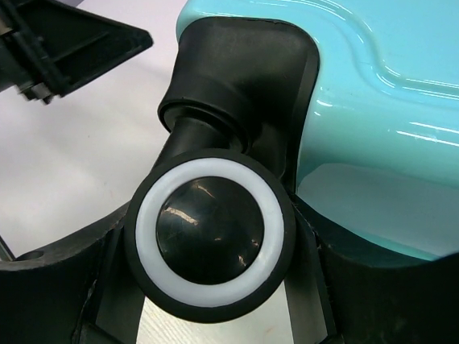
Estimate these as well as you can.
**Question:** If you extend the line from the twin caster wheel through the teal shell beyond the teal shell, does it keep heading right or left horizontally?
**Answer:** Right

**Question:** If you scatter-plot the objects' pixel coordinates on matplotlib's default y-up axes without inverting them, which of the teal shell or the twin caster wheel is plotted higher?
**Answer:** The twin caster wheel

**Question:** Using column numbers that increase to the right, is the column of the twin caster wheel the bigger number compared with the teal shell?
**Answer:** No

